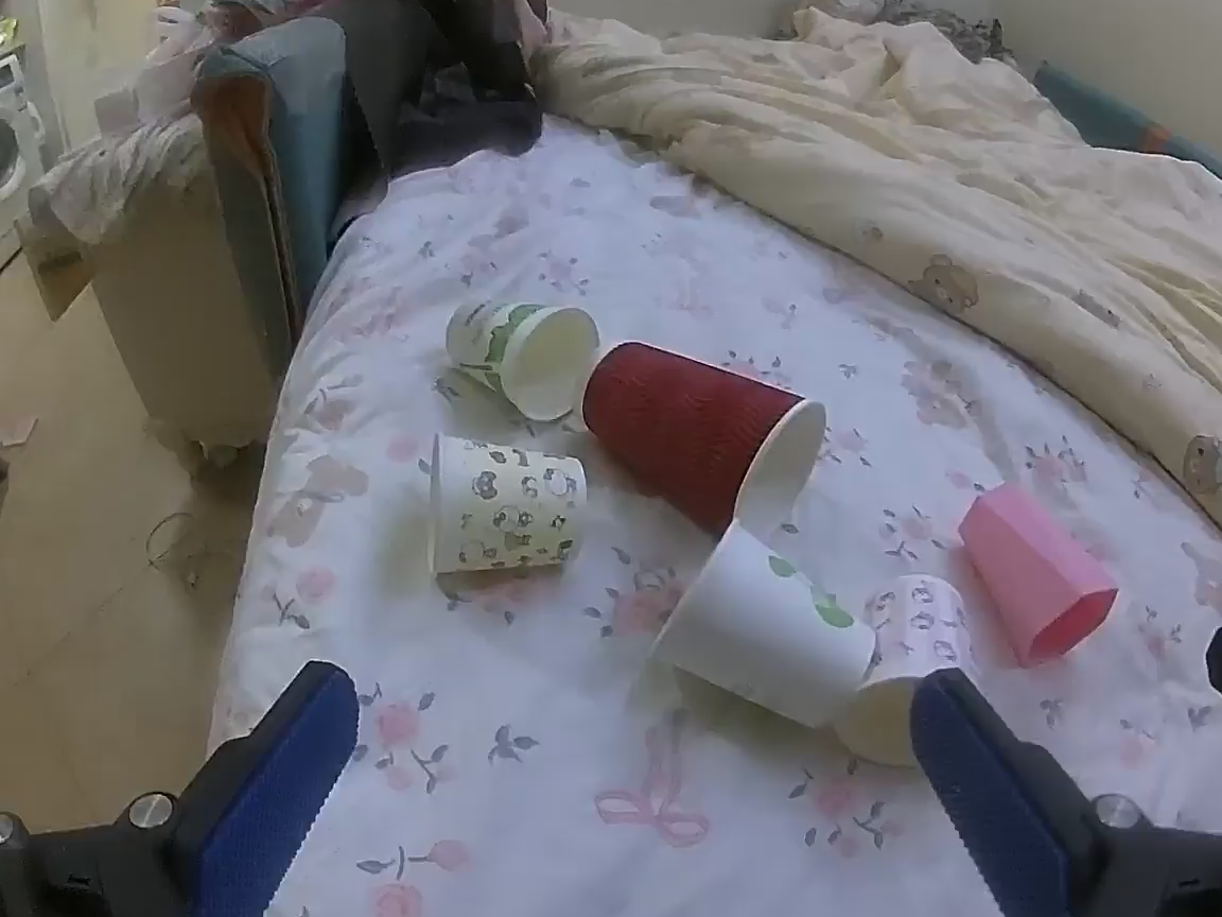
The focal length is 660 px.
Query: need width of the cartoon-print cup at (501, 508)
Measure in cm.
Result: 7.1 cm
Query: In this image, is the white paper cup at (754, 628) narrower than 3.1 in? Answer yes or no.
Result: yes
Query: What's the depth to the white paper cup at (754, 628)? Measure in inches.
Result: 9.8 in
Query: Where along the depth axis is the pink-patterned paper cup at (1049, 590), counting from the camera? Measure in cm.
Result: 28.4 cm
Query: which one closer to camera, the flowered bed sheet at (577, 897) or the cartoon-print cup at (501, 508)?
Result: the flowered bed sheet
